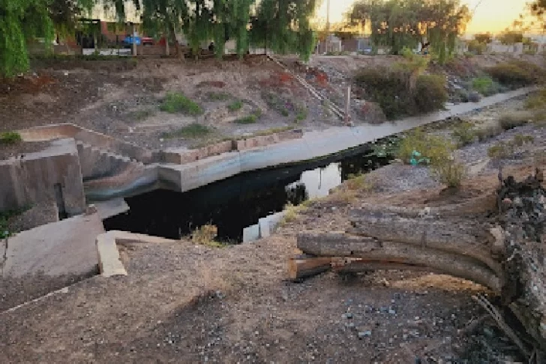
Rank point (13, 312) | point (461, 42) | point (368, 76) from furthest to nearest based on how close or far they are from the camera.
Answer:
1. point (461, 42)
2. point (368, 76)
3. point (13, 312)

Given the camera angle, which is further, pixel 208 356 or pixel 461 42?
pixel 461 42

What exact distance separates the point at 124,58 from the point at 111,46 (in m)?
7.84

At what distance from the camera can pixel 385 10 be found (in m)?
38.2

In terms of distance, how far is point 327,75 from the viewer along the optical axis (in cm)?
2908

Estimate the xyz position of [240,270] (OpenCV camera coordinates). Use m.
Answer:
(-0.55, 1.50, 7.41)

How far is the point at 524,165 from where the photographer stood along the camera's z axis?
11.8m

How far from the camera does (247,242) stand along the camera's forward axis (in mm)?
10242

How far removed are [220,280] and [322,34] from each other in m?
36.3

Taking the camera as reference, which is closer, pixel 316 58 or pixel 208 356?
pixel 208 356

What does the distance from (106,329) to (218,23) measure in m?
20.5

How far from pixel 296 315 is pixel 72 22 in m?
19.5

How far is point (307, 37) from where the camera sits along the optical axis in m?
26.6

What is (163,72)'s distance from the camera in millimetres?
22156

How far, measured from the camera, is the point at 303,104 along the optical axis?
81.8ft

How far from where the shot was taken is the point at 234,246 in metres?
9.45

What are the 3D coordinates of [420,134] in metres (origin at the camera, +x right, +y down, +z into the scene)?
(6.27, -2.01, 18.56)

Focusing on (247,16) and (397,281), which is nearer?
(397,281)

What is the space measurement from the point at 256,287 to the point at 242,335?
1403 millimetres

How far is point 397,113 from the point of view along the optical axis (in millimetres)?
27797

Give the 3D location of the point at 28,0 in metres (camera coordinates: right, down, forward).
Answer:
(-7.42, -5.50, 13.21)

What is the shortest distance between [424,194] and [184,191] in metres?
8.72

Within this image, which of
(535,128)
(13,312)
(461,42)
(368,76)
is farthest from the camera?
(461,42)
